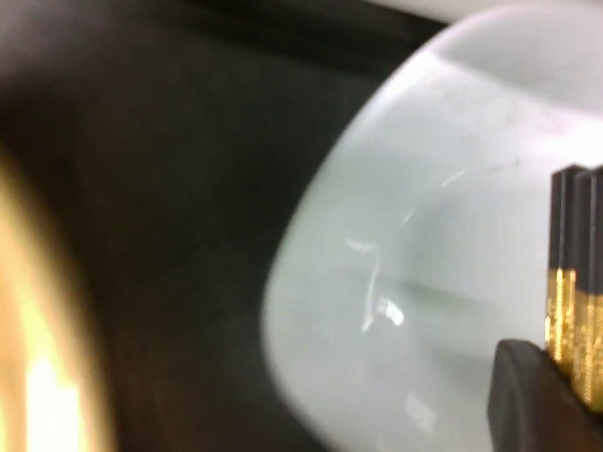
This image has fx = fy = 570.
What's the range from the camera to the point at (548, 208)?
~12.9 centimeters

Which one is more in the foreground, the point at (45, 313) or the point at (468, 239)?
The point at (468, 239)

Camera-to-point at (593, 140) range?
~12.2 centimeters

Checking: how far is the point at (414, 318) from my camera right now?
~14.0 centimeters

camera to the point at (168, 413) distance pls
~17.0 centimeters

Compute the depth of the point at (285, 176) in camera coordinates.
~14.4 centimeters

